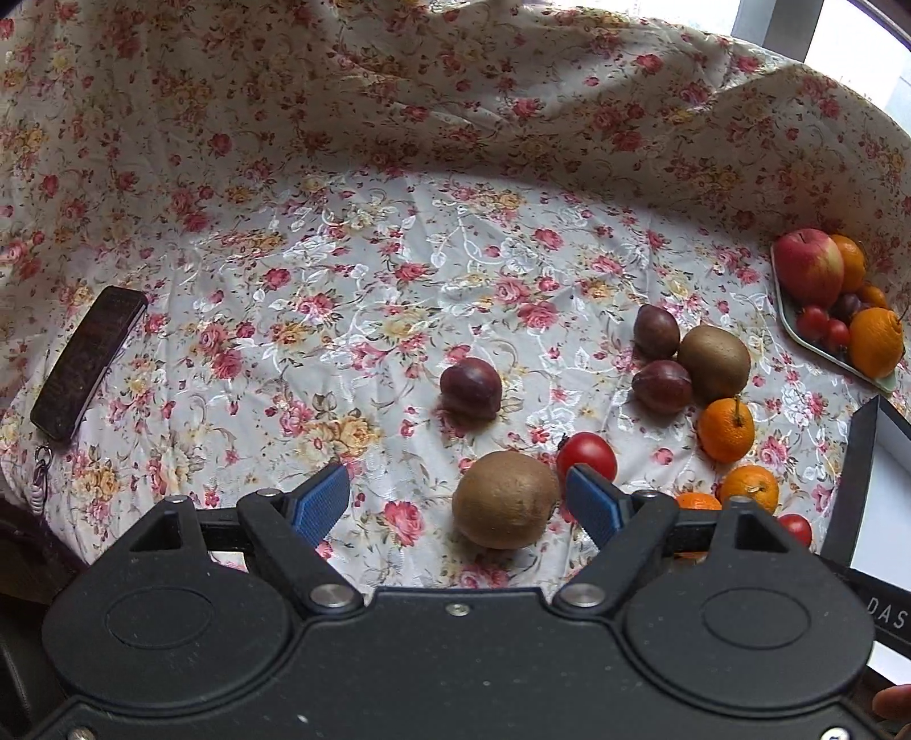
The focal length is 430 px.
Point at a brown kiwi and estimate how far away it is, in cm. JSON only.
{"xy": [504, 502], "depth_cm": 19.7}
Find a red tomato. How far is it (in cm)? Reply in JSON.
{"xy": [583, 448], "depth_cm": 22.7}
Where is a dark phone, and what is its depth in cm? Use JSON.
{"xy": [112, 322], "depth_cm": 28.9}
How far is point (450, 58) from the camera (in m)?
0.324
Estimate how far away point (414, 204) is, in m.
0.367
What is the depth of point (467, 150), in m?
0.391
